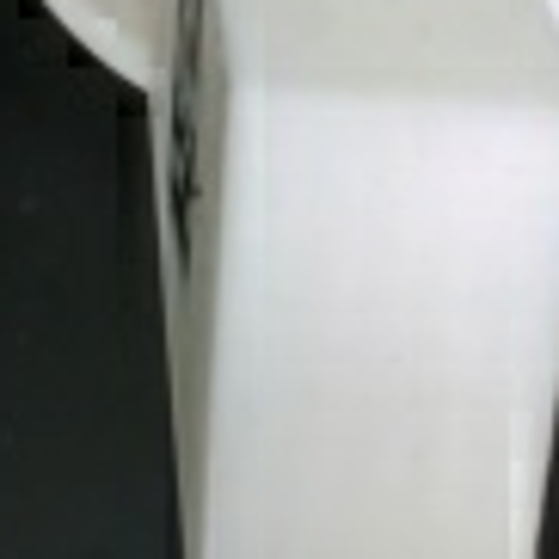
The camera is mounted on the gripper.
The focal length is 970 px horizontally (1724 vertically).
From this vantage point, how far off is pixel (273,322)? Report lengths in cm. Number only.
9.0
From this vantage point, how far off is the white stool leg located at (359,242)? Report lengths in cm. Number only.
9.0
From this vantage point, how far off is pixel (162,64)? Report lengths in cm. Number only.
13.4
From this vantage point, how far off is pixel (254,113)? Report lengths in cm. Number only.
8.6
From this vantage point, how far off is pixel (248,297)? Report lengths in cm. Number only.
8.9
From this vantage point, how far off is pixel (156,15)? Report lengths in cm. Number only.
14.5
